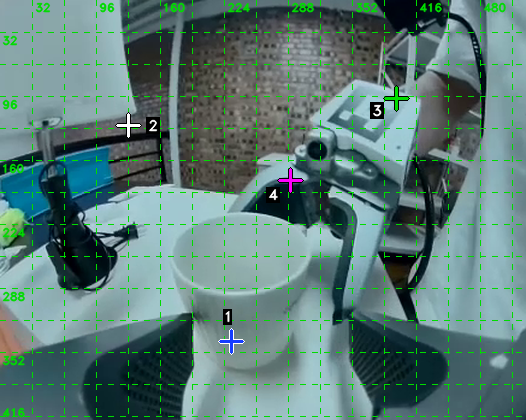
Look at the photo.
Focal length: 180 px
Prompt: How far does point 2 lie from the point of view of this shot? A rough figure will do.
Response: 223 cm

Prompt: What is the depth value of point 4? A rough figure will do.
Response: 16 cm

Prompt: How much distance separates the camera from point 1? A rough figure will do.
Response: 9 cm

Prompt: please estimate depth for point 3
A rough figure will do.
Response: 11 cm

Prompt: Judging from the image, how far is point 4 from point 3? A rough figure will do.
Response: 11 cm

